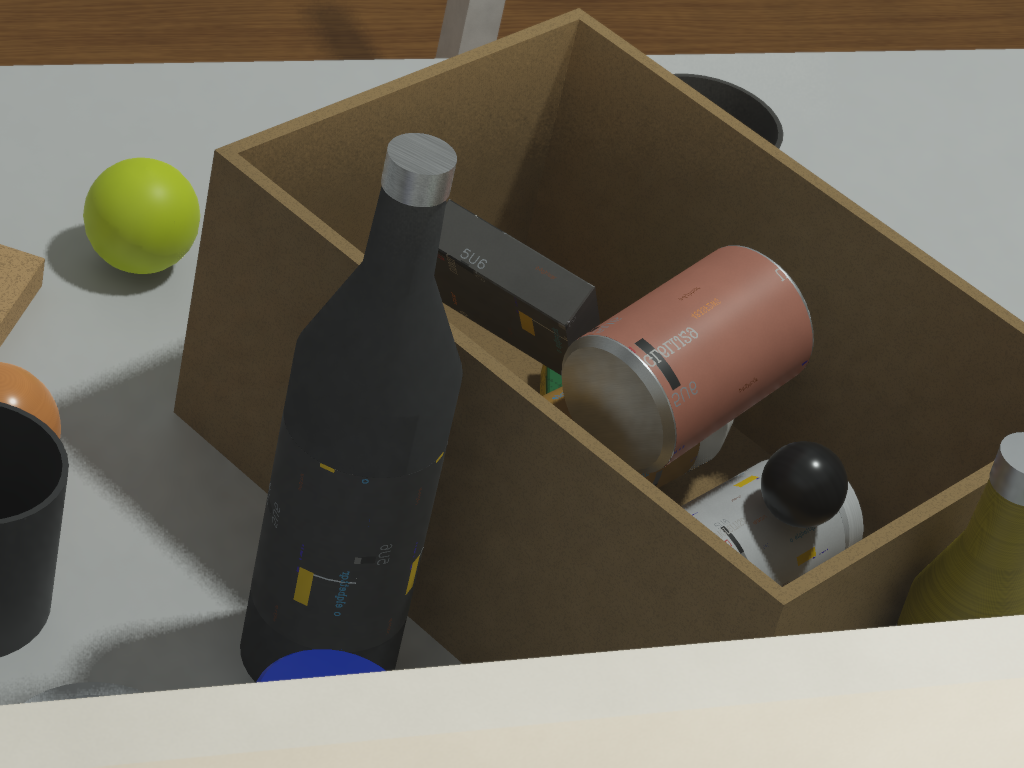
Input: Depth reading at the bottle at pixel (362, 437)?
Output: 1.35 m
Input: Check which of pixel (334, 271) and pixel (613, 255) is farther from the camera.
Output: pixel (613, 255)
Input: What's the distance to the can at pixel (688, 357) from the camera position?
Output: 1.46 m
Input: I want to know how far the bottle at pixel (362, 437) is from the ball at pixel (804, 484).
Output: 0.25 m
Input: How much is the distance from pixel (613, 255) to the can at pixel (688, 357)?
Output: 0.26 m
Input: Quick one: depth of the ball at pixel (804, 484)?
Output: 1.49 m
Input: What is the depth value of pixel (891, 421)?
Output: 1.60 m
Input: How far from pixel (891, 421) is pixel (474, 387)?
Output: 0.28 m
